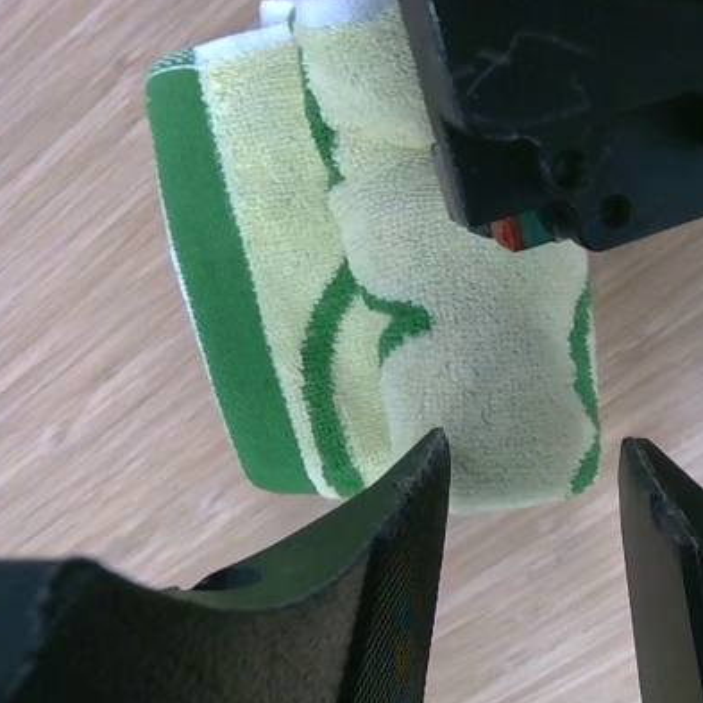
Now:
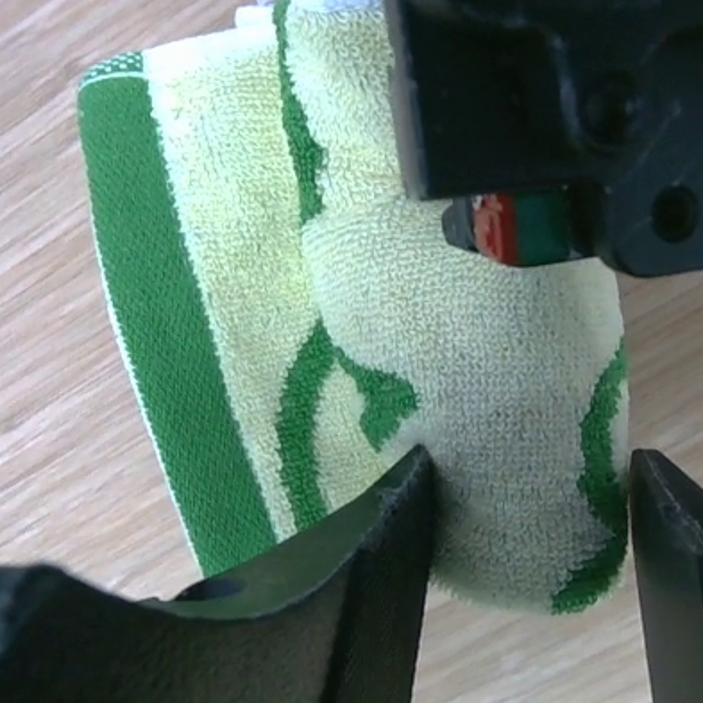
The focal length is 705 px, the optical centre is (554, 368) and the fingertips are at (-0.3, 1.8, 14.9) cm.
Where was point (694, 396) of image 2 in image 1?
[676, 287]
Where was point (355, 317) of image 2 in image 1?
[372, 258]
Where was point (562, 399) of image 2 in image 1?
[554, 319]
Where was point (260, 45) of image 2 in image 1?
[284, 39]
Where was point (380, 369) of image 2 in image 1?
[396, 299]
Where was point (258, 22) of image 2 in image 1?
[279, 21]
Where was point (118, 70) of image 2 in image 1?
[176, 64]
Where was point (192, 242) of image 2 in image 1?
[235, 199]
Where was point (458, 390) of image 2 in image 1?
[472, 314]
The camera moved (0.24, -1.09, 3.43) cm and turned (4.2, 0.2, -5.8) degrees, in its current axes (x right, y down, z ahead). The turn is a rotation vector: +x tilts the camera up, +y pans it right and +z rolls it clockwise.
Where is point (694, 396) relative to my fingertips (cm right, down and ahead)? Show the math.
In image 1: (676, 287)
Lens distortion: small
Without the rotation = (676, 287) rotated by (-4.2, -0.2, 5.8) degrees = (678, 351)
Disparity in y = 351 - 396 = -45 px
Pixels from centre = 351 - 368 = -17 px
Depth = (focal length × move down - pixels from centre × move ahead) / disparity = (705 × (-1.09) - (-17) × 3.43) / (-45) = (-768.45 - (-58.31)) / (-45) = -710.14 / (-45) = 15.8 cm
Right of the camera = (x - centre x) × depth / focal length = (694 - 554) × 15.8 / 705 = 3.1 cm
Down from the camera = (y - centre y) × depth / focal length = (396 - 368) × 15.8 / 705 = 0.6 cm
Offset = (right, down, depth) - fingertips = (3.1, 0.6, 15.8) - (-0.3, 1.8, 14.9) = (3.4, -1.2, 0.9) cm
Between the fingers? maybe
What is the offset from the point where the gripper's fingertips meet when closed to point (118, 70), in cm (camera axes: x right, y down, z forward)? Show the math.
In image 1: (176, 64)
Lens distortion: small
Without the rotation = (176, 64) rotated by (-4.2, -0.2, 5.8) degrees = (213, 88)
Disparity in x = 213 - 118 = 95 px
Pixels from centre = 213 - 554 = -341 px
Depth = (focal length × move right - pixels from centre × move ahead) / disparity = (705 × 0.24 - (-341) × 3.43) / 95 = (169.2 - (-1169.63)) / 95 = 1338.83 / 95 = 14.1 cm
Right of the camera ≈ -8.8 cm
Down from the camera ≈ -6.1 cm
Offset = (right, down, depth) - fingertips = (-8.8, -6.1, 14.1) - (-0.3, 1.8, 14.9) = (-8.5, -7.9, -0.8) cm
Between the fingers? no
